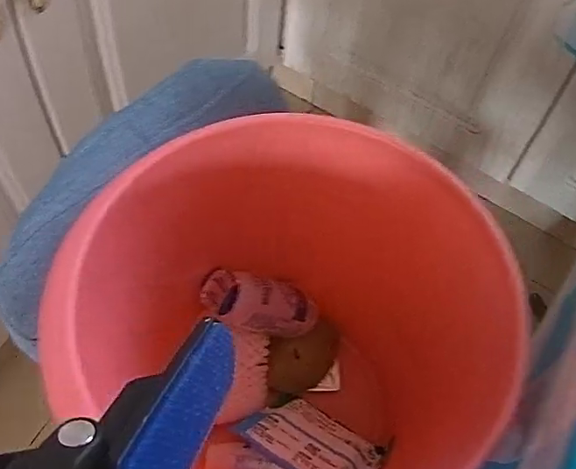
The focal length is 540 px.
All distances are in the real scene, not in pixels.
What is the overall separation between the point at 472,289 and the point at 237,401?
0.682ft

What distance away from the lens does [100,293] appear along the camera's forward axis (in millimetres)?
246

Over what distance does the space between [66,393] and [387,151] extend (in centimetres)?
19.8

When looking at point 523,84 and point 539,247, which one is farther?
point 539,247

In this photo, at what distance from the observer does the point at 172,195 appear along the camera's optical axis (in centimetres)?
28.2

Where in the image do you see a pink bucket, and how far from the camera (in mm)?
(290, 332), 411 mm

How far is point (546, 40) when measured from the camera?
1.806ft

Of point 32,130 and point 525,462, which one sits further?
point 32,130

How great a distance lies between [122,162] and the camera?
305 millimetres

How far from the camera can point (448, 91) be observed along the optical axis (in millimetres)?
705

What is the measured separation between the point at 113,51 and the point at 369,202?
366 mm

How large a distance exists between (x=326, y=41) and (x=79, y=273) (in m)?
0.648

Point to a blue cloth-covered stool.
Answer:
[118,159]

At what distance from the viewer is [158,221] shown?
0.929 ft

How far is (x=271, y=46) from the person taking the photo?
0.825 meters

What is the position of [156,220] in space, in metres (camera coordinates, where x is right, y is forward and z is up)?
(-0.071, 0.282, 0.006)

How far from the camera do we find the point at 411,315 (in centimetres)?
35.3

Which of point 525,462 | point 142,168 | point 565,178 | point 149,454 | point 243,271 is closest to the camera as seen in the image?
point 149,454

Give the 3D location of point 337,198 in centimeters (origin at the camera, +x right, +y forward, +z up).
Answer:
(2.9, 31.7, 2.1)
